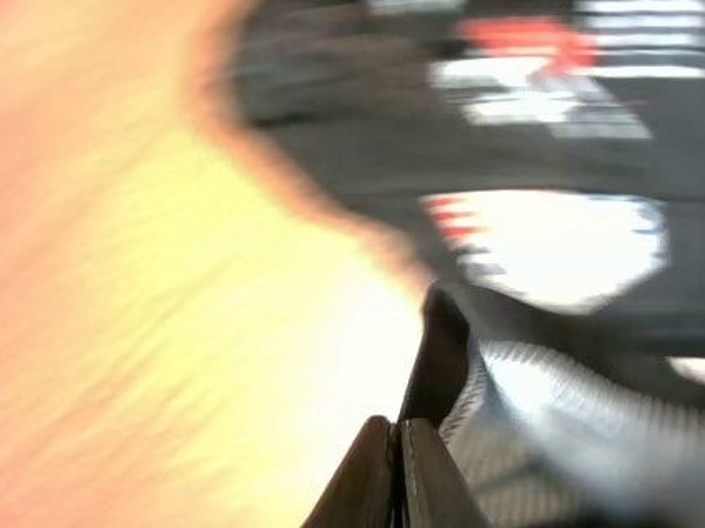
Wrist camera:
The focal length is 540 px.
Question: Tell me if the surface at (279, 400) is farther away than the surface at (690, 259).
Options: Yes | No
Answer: Yes

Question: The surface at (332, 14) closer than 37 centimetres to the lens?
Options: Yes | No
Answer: Yes

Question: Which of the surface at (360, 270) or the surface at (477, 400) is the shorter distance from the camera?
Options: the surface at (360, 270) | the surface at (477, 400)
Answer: the surface at (477, 400)

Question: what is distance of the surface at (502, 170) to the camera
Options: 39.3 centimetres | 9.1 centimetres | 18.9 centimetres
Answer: 18.9 centimetres

